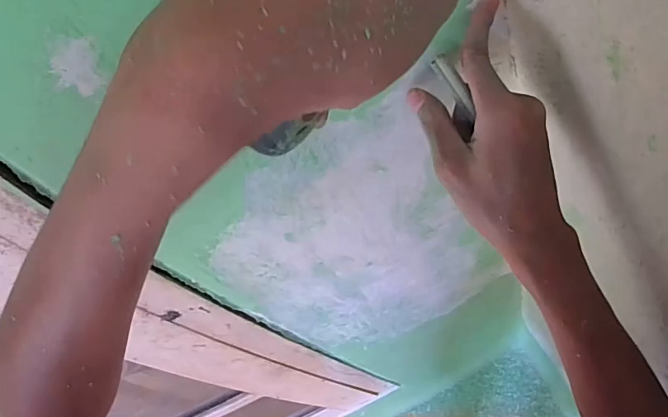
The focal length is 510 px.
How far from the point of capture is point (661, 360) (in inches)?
14.65

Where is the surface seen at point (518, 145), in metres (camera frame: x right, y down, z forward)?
(0.109, -0.036, 0.285)

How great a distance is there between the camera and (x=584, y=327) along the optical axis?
0.988 feet

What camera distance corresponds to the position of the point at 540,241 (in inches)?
11.62

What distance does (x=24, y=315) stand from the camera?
170mm

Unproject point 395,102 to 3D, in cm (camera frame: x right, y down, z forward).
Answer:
(4.3, -7.5, 35.0)

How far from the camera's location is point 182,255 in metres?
0.39

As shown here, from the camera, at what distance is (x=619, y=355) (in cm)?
31.3

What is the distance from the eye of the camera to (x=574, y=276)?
300 millimetres

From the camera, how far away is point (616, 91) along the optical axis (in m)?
0.25

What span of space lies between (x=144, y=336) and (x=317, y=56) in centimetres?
43.1

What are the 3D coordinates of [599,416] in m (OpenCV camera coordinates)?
(0.195, 0.162, 0.321)

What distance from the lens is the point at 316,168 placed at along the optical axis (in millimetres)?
371
